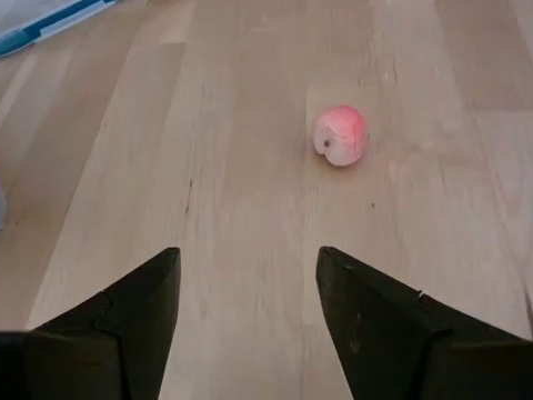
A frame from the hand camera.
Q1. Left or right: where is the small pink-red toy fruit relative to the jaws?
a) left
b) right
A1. b

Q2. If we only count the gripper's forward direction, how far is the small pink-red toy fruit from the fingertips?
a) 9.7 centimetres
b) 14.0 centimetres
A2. a

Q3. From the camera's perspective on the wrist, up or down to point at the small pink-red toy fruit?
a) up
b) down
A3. a

